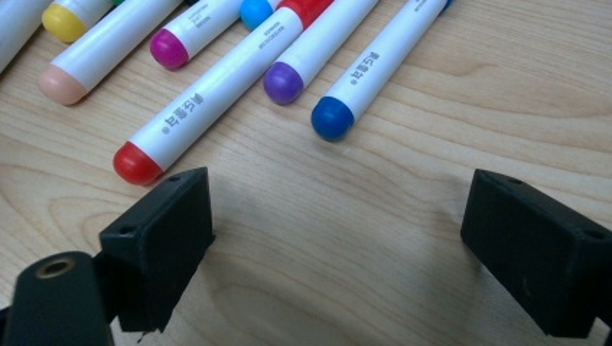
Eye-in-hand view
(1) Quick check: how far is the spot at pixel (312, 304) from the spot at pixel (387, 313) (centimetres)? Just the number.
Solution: 2.2
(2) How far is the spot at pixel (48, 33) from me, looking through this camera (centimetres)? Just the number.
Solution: 14.6
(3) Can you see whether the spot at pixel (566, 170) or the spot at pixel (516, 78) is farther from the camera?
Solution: spot at pixel (516, 78)
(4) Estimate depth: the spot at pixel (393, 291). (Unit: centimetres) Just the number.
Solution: 9.3
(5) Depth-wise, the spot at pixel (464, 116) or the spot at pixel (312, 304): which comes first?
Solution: spot at pixel (312, 304)
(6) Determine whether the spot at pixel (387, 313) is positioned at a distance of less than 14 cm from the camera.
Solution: yes
